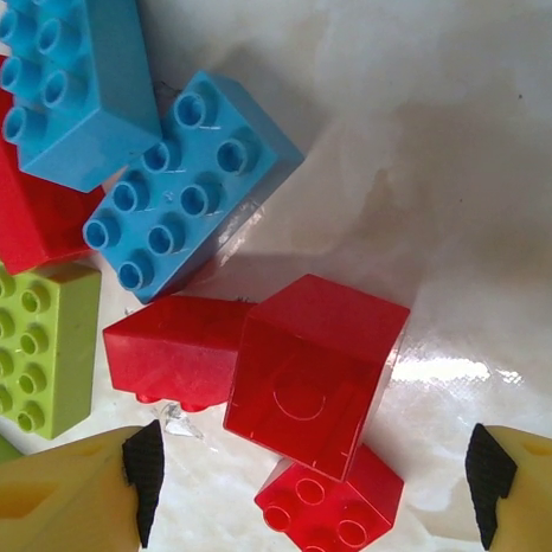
With respect to the TCP, which is closer, the studs-up blue brick at column 82, row 116 or the small green brick at column 19, row 332? Format: JSON
Answer:
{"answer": "studs-up blue brick"}
